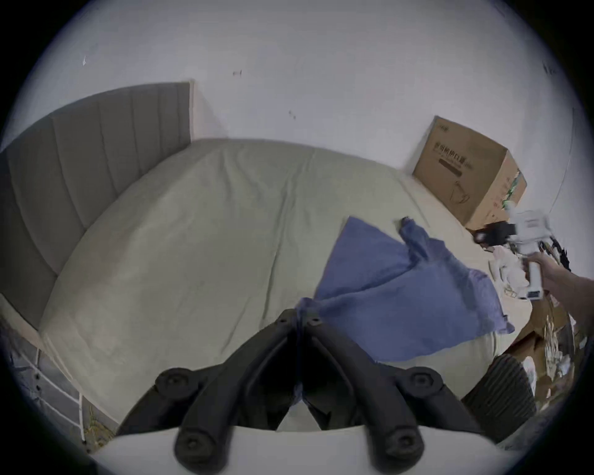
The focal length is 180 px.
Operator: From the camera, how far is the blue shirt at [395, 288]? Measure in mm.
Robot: 289
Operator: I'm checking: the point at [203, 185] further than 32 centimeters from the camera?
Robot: yes
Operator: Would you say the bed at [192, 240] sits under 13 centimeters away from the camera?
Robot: no
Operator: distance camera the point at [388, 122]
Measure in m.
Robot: 0.836
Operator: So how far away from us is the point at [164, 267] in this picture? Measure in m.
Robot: 0.251
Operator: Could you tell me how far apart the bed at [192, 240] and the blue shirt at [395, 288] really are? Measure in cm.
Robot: 39.7
